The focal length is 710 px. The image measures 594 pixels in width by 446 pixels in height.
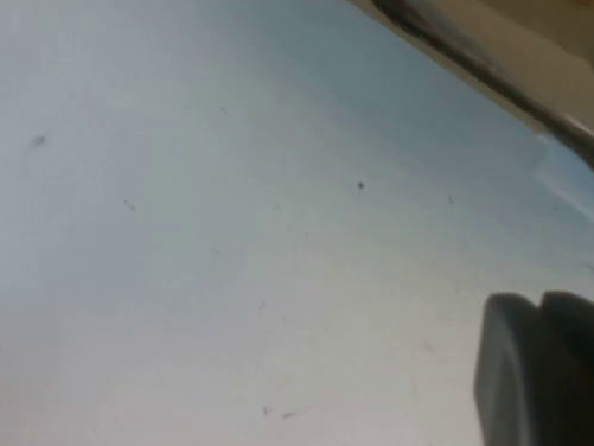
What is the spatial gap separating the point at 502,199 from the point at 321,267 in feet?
0.334

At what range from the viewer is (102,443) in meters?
0.380

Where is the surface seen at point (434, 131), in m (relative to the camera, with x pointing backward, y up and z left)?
(-0.407, 0.052, -0.077)

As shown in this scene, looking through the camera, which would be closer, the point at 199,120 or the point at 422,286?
the point at 422,286

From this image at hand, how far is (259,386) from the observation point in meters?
0.377

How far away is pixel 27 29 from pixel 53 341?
8.54 inches

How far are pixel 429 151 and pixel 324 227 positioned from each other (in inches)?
2.85

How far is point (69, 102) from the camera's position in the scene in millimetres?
453

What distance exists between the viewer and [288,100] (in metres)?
0.429

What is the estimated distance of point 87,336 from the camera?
40.1cm

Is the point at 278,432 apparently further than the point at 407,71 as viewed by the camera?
No

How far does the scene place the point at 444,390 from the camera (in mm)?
362

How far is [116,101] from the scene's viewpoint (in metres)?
0.448

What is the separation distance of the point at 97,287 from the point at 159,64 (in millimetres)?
148

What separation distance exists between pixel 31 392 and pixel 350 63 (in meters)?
0.264

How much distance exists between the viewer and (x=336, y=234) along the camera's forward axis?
0.397 metres

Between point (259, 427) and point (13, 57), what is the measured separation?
293mm

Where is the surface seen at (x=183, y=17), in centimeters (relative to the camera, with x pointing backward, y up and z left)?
(-46.1, 13.4, 7.4)

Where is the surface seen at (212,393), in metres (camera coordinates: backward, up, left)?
(-0.380, -0.090, 0.045)

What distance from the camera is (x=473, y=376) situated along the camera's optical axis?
36.2 centimetres
